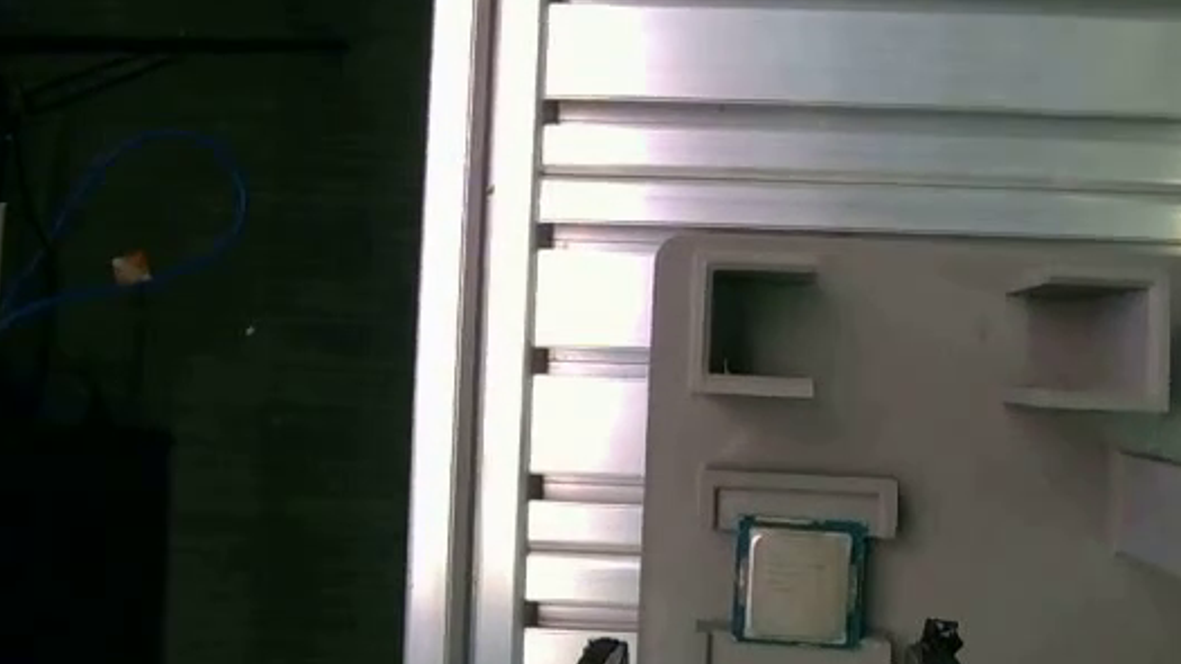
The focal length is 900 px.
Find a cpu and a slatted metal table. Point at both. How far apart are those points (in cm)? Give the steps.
Cpu: pixel (797, 584), depth: about 26.0 cm
Slatted metal table: pixel (988, 61), depth: about 28.5 cm
Difference in the image plane: about 17.2 cm
Depth difference = 28.5 - 26.0 = 2.5 cm
Distance = sqrt(difference in the image plane^2 + depth difference^2) = sqrt(17.2^2 + 2.5^2) = 17.4 cm
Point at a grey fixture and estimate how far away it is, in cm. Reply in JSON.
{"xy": [1008, 516], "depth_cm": 27.2}
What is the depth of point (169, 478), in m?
1.151
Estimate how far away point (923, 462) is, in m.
0.273
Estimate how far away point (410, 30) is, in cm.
115.9
